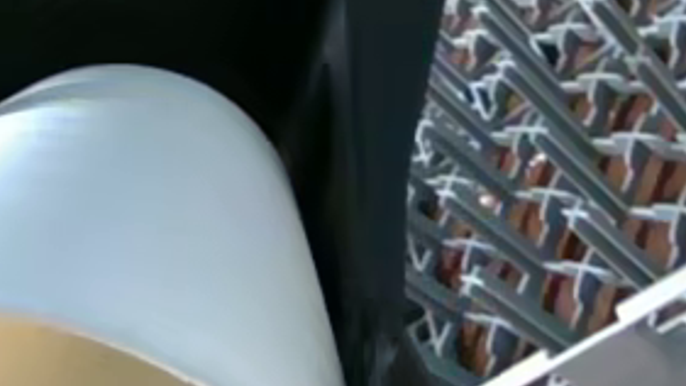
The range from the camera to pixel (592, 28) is 472 mm.
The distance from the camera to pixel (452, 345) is 442 mm.
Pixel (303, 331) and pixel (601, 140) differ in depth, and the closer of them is pixel (303, 331).
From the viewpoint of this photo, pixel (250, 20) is 141 mm away.
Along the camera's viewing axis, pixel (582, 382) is 294 mm out.
